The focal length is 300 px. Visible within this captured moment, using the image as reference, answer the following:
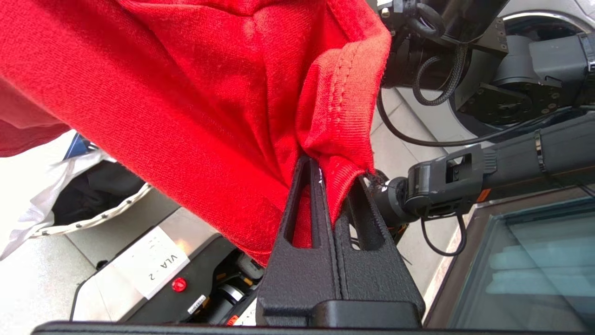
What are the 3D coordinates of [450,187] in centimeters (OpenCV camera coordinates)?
(21.3, 2.3, 41.8)

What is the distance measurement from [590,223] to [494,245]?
38.2 cm

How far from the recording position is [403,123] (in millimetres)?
1485

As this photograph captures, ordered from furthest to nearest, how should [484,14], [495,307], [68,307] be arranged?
[495,307] > [68,307] > [484,14]

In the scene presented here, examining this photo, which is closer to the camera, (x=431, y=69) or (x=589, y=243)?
(x=431, y=69)

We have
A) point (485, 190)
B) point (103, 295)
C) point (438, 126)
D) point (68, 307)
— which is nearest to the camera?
point (485, 190)

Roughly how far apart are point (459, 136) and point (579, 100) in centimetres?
125.5

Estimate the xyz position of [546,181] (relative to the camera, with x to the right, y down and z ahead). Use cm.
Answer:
(28.7, 1.2, 34.3)

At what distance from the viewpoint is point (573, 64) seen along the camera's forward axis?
256 millimetres

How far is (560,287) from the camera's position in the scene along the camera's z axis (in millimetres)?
1129

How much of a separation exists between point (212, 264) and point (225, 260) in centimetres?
3.6

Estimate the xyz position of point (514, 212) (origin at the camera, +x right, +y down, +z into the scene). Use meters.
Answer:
(1.037, 0.201, 1.426)

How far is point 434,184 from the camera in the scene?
1.445 ft

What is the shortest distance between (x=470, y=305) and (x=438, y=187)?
989 mm

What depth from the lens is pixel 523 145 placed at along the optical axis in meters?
0.359

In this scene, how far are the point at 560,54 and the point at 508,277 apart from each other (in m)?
1.330

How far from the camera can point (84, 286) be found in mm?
527

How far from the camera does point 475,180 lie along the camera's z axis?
0.387 m

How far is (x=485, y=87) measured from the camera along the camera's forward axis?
0.269m

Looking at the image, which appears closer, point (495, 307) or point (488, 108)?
point (488, 108)

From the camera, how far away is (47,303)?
674 millimetres

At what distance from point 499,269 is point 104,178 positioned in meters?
1.509
